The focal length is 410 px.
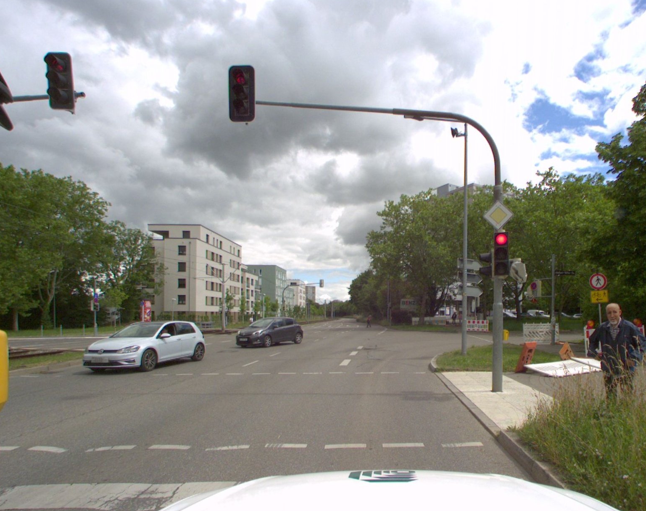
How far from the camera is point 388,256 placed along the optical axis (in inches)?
1628

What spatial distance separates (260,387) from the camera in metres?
8.87

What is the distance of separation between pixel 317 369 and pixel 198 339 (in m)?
5.31

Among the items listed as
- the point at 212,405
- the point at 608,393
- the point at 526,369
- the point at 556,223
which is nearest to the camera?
the point at 608,393

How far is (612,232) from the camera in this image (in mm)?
14445

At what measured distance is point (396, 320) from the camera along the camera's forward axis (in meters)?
52.0

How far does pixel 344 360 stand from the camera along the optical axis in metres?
13.5

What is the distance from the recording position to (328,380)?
9.53 meters

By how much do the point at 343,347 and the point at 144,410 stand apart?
12.5 m

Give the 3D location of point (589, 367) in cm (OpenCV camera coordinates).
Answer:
(308, 125, 423)

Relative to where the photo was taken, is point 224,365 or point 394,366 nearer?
point 394,366

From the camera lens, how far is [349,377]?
32.7ft

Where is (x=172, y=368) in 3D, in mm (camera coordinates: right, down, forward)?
(-4462, 3393, 12613)

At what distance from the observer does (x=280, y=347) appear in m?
20.1

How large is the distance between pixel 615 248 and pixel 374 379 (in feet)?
37.2

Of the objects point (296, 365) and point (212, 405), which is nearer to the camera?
point (212, 405)

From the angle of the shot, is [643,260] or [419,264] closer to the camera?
[643,260]

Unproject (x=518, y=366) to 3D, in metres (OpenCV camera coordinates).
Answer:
(5.06, 2.81, 9.75)

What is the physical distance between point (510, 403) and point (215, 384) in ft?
21.9

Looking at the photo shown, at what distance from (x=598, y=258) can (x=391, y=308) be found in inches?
1407

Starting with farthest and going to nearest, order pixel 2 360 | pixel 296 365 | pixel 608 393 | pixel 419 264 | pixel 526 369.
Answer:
1. pixel 419 264
2. pixel 296 365
3. pixel 526 369
4. pixel 608 393
5. pixel 2 360

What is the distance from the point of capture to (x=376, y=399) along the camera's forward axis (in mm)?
7229

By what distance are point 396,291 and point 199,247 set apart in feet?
126
